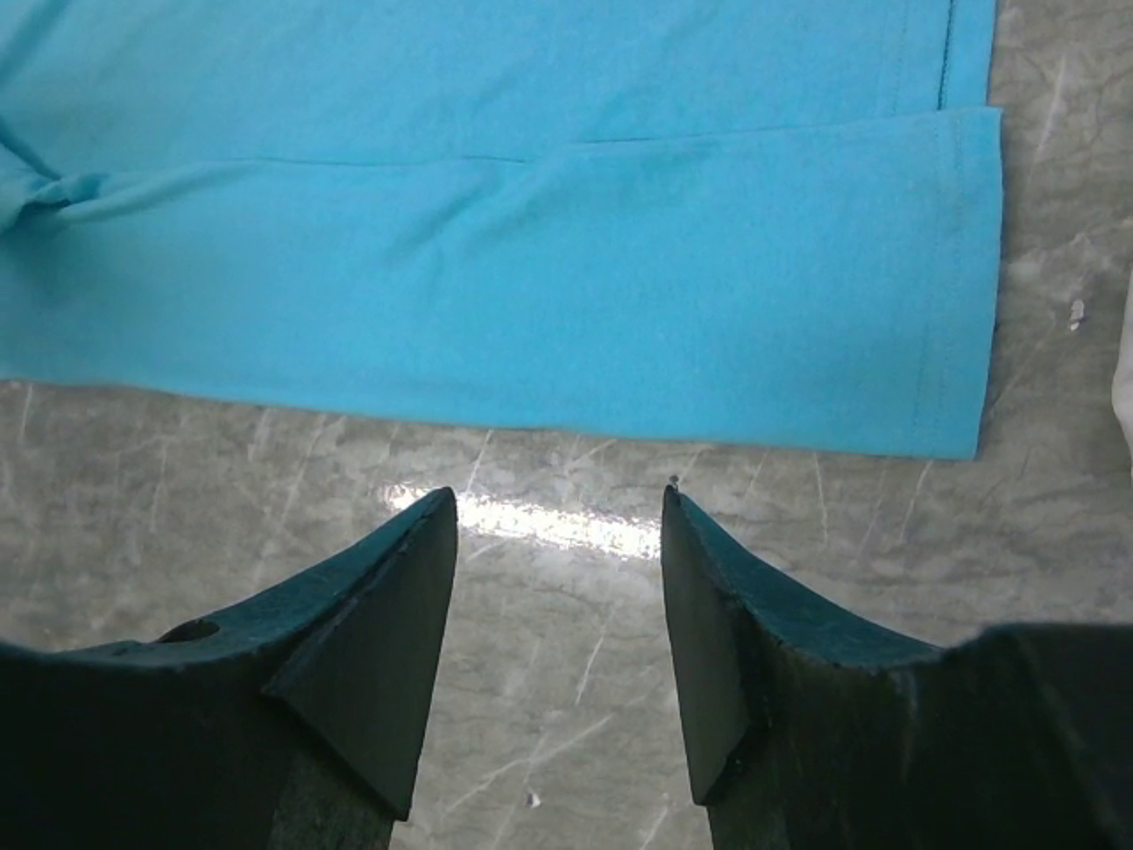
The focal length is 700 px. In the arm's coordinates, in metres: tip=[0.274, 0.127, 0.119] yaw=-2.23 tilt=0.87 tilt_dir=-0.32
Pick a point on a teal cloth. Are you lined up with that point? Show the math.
Teal cloth: pixel (678, 220)
Where the gripper would land if lowered straight down: (680, 452)
Gap right in the picture ≈ 0.000 m
Gap up in the picture ≈ 0.082 m
Picture right, in the arm's axes = (cos(yaw), sin(yaw)) = (cos(-2.23), sin(-2.23)) = (-0.612, -0.790)
Picture up, in the arm's axes = (-sin(yaw), cos(yaw)) = (0.790, -0.612)
Move = gap right · picture right + gap up · picture up = 0.000 · (-0.612, -0.790) + 0.082 · (0.790, -0.612) = (0.065, -0.050) m
New position = tip + move = (0.274, 0.127) + (0.065, -0.050) = (0.339, 0.077) m
Length of the move = √(0.065² + (-0.050)²) = 0.082 m
Lined up (within 0.02 m)? 0.082 ≥ 0.02, so no
